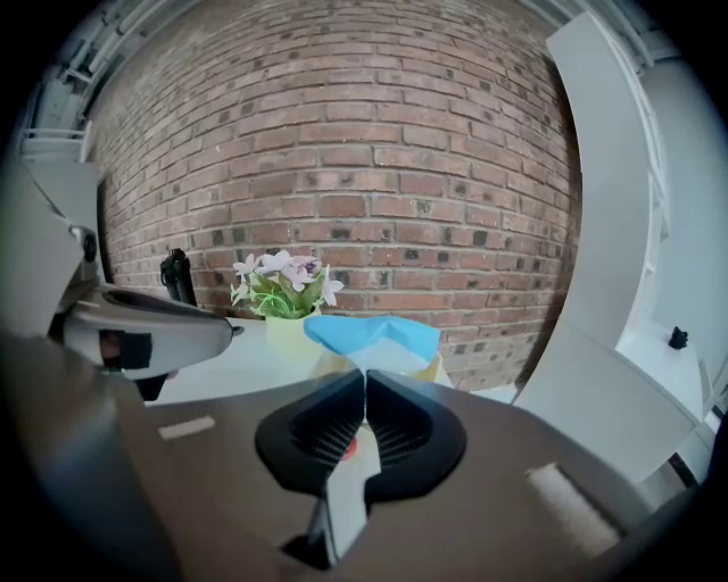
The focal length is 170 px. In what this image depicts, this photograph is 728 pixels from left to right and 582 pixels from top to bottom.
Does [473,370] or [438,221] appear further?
[473,370]

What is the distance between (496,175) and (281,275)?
1.852 feet

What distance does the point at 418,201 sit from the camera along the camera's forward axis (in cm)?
36.6

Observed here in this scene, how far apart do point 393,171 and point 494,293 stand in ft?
1.455

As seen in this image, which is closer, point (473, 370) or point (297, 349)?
point (297, 349)

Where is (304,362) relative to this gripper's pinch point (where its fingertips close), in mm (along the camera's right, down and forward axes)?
(-111, 84, 187)

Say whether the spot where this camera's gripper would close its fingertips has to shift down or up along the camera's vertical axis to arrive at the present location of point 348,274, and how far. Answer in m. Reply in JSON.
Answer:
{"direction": "up", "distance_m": 0.087}

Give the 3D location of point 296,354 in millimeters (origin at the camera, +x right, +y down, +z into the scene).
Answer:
(-141, 130, 311)

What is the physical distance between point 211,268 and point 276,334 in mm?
331

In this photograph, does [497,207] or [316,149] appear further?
[497,207]

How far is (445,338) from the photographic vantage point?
0.493m

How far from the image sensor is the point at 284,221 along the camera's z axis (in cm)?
37.1

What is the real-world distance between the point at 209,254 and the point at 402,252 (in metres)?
0.535

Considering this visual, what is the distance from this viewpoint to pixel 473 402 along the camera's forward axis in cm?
5.7

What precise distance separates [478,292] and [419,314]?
0.187m

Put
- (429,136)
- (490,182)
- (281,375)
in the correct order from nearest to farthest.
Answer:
(281,375) → (429,136) → (490,182)

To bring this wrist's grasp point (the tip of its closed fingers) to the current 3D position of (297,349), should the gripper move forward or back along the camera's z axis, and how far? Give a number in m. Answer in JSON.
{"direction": "forward", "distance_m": 0.209}

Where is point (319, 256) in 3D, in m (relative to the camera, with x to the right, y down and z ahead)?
(-0.118, -0.077, 0.402)

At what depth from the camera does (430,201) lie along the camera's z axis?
0.365 meters

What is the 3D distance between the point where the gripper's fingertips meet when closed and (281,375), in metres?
0.228

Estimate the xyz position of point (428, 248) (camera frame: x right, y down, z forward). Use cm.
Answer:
(14.9, -9.9, 40.3)

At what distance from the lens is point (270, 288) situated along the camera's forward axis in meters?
0.285

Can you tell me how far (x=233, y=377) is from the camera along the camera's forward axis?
0.234 m

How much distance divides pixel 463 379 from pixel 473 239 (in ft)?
1.687

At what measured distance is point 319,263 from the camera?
13.53 inches

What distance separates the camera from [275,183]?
0.339 m

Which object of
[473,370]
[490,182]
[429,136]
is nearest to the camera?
[429,136]
